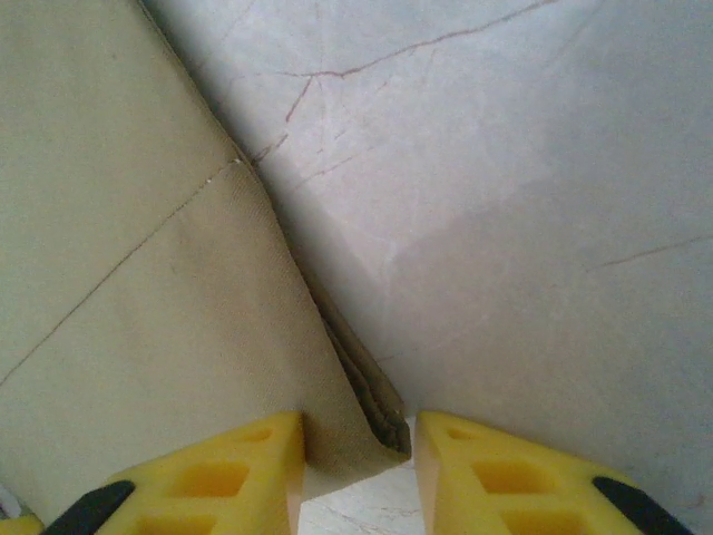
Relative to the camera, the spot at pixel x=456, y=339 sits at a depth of 7.8 cm.
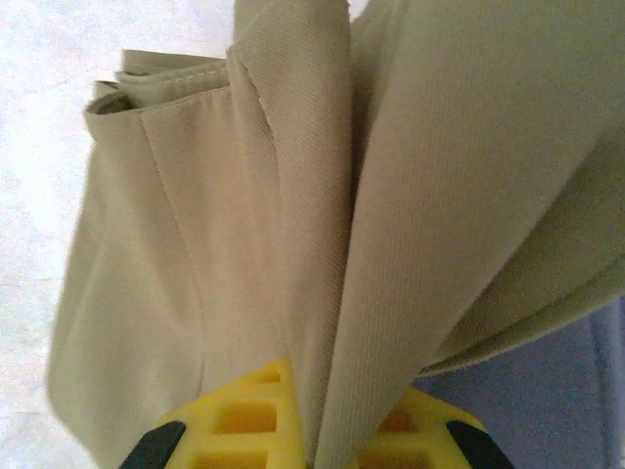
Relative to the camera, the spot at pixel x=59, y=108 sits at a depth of 28.2 cm.
